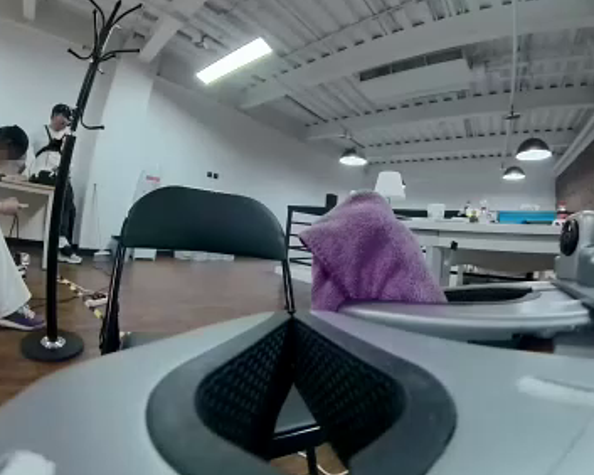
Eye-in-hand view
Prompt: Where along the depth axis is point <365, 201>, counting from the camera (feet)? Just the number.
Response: 0.5

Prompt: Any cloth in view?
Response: yes

